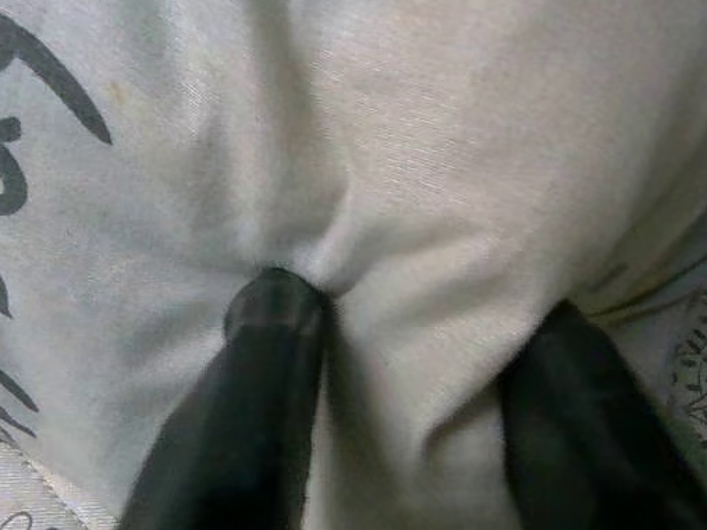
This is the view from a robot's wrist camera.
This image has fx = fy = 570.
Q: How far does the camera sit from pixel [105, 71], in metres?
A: About 0.076 m from the camera.
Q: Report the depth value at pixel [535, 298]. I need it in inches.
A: Close to 2.8 in.
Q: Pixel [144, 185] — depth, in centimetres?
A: About 8.1 cm from the camera.
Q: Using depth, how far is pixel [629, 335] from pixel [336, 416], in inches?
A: About 2.3 in, straight-line.
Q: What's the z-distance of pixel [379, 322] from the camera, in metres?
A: Looks like 0.082 m.
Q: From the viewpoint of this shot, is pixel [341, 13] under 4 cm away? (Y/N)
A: N.
